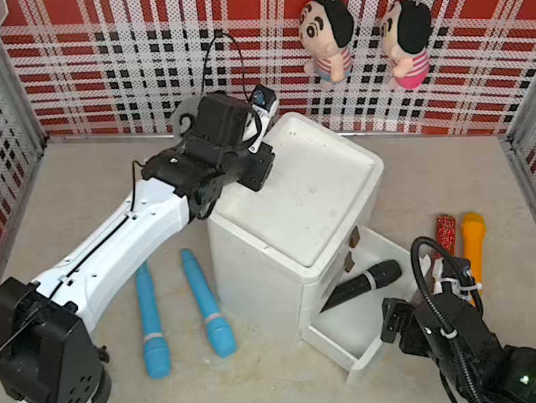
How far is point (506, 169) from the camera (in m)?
1.196
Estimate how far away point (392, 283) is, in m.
0.948
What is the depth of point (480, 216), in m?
1.073
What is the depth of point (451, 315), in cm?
58.4
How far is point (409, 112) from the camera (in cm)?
125.0
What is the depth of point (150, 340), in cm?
87.9
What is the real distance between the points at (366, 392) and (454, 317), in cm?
34.5
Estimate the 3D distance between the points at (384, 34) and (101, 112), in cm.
68.8
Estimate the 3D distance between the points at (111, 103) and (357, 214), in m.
0.708
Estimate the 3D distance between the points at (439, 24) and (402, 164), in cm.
38.9
